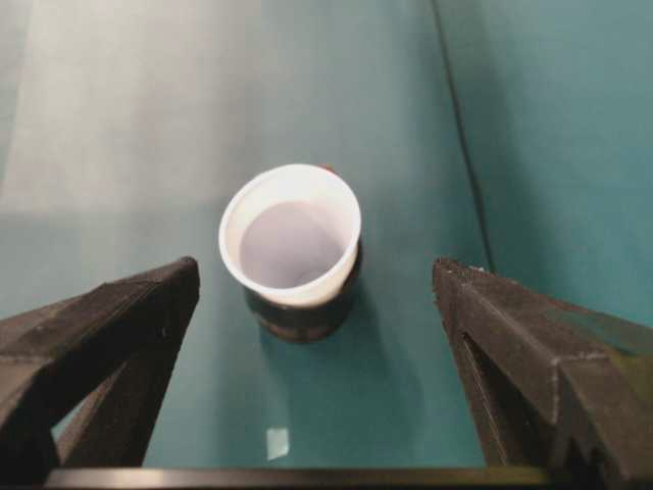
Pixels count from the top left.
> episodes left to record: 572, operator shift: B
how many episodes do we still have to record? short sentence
There are 572 episodes left to record.
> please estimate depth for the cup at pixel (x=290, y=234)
39.4 cm
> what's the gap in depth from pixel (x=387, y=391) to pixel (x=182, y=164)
7.3 cm
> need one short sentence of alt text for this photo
A white-rimmed cup stands on a teal surface between two dark gripper fingers.
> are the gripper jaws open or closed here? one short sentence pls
The gripper jaws are open.
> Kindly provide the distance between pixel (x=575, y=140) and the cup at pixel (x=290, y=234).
24.3 cm
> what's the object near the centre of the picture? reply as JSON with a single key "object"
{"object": "cup"}
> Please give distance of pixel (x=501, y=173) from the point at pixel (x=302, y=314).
20.1 cm
